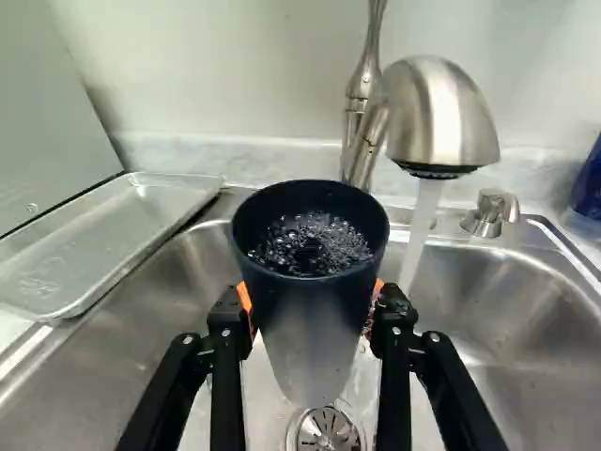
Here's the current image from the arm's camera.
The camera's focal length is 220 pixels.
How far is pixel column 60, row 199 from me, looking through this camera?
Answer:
~0.364 meters.
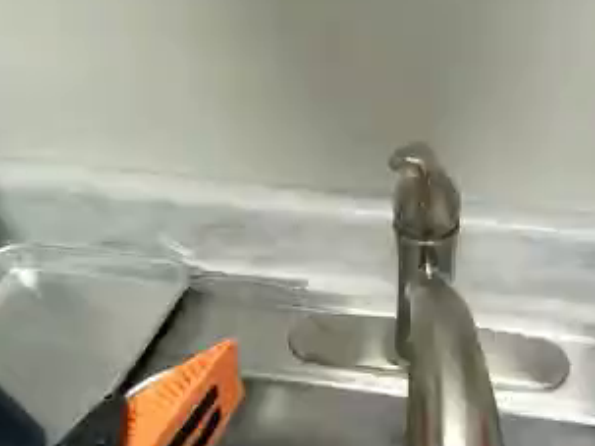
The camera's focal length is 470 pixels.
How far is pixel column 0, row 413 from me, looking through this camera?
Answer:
~0.392 meters.
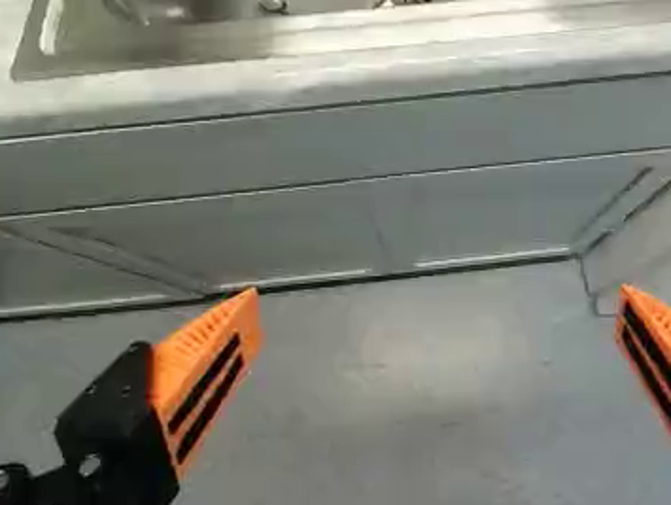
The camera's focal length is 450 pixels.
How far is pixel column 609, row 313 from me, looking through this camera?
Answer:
~0.983 meters.
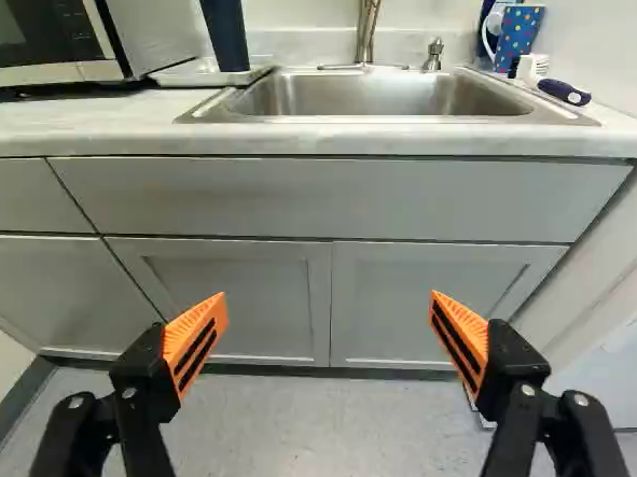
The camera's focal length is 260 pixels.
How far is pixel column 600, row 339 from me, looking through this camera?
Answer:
~0.430 meters.
